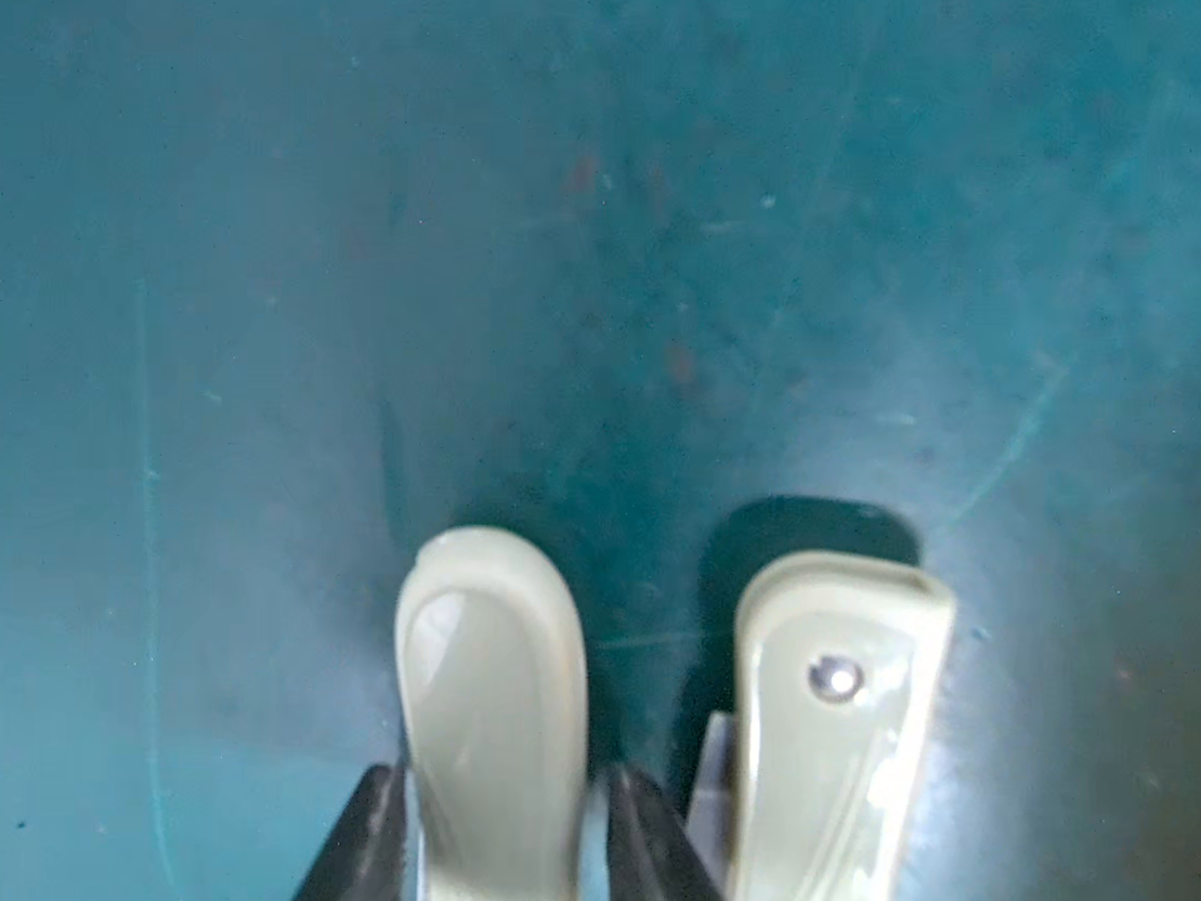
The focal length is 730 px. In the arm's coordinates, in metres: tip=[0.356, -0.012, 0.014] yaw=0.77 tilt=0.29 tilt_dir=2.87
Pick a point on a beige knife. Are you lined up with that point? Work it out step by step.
Beige knife: at (499, 701)
Where the gripper would land: (515, 820)
Gap right in the image ≈ -0.001 m
Gap up in the image ≈ 0.022 m
Image right, in the arm's axes = (cos(yaw), sin(yaw)) = (cos(0.77), sin(0.77)) = (0.718, 0.696)
Image up, in the arm's axes = (-sin(yaw), cos(yaw)) = (-0.696, 0.718)
Move = gap right × image right + gap up × image up = -0.001 × (0.718, 0.696) + 0.022 × (-0.696, 0.718) = (-0.016, 0.015) m
Goal = tip + move = (0.356, -0.012) + (-0.016, 0.015) = (0.340, 0.003) m
Length of the move = √((-0.016)² + 0.015²) = 0.022 m
Lined up (within 0.02 m)? 0.022 ≥ 0.02, so no
